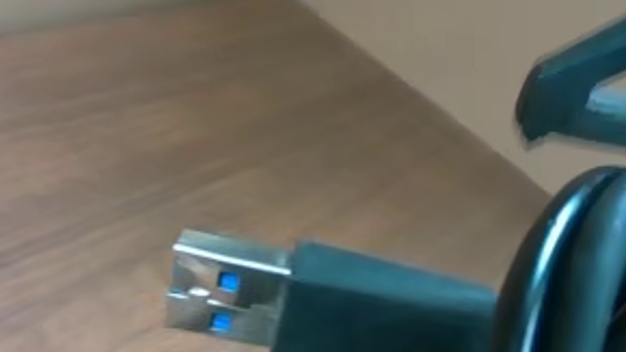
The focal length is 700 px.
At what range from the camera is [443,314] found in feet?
0.370

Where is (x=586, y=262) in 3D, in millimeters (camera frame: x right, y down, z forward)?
(31, 10, 76)

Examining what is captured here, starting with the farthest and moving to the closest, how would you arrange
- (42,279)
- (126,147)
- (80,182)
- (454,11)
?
(454,11)
(126,147)
(80,182)
(42,279)

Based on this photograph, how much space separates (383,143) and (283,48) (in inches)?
7.30

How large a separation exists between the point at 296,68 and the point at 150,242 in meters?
0.356

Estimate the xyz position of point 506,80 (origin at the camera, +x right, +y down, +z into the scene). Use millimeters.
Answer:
(243, -120, 859)

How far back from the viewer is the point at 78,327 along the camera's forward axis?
0.527m

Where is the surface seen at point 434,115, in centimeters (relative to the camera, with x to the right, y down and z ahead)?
(16.1, -8.0, 91.2)

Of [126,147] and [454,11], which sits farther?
[454,11]

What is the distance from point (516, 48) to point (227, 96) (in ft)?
1.138

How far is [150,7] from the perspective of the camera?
0.869 meters

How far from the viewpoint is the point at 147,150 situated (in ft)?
2.261

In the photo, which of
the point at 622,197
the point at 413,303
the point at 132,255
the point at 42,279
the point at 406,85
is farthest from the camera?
the point at 406,85

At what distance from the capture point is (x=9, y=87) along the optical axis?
2.265 ft

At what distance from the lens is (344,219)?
27.71 inches

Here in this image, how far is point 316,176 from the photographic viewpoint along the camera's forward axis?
29.05 inches

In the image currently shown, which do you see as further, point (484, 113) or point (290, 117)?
point (484, 113)

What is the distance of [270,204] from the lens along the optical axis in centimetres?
68.6

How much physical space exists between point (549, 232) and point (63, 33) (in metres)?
0.764

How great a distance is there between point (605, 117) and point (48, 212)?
1.734ft

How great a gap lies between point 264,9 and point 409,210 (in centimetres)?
37.1

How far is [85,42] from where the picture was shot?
778 mm

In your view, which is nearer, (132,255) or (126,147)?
(132,255)
